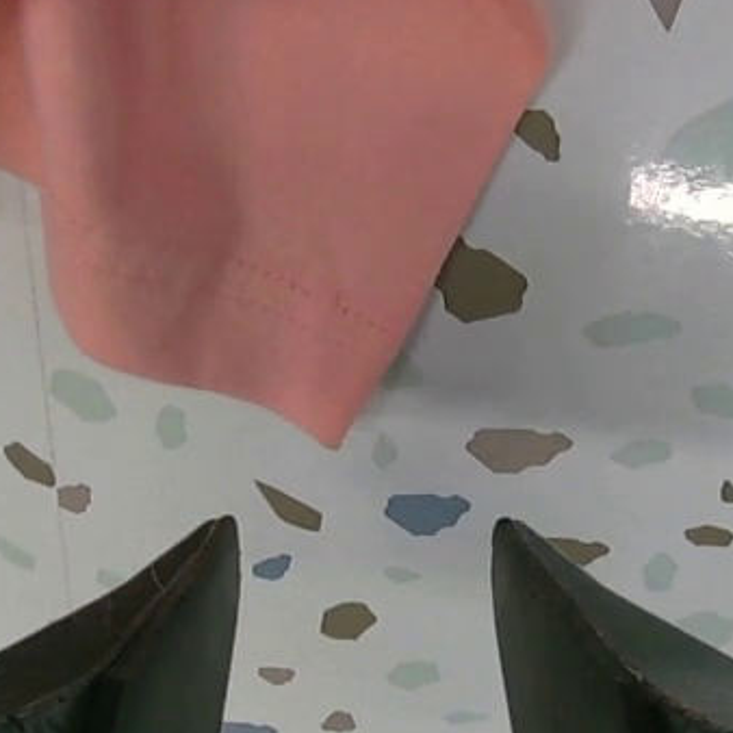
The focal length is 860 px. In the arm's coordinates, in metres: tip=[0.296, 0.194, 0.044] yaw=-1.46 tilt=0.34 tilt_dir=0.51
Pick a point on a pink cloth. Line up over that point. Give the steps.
Pink cloth: at (254, 100)
Spot straight below the gripper: (387, 435)
Offset right in the picture ≈ -0.023 m
Offset up in the picture ≈ 0.067 m
Picture right, in the arm's axes = (cos(yaw), sin(yaw)) = (cos(-1.46), sin(-1.46)) = (0.111, -0.994)
Picture up, in the arm's axes = (-sin(yaw), cos(yaw)) = (0.994, 0.111)
Move = offset right × picture right + offset up × picture up = -0.023 × (0.111, -0.994) + 0.067 × (0.994, 0.111) = (0.064, 0.030) m
Goal = tip + move = (0.296, 0.194) + (0.064, 0.030) = (0.360, 0.224) m
Length of the move = √(0.064² + 0.030²) = 0.071 m
Already lined up (within 0.02 m)? 0.071 ≥ 0.02, so no
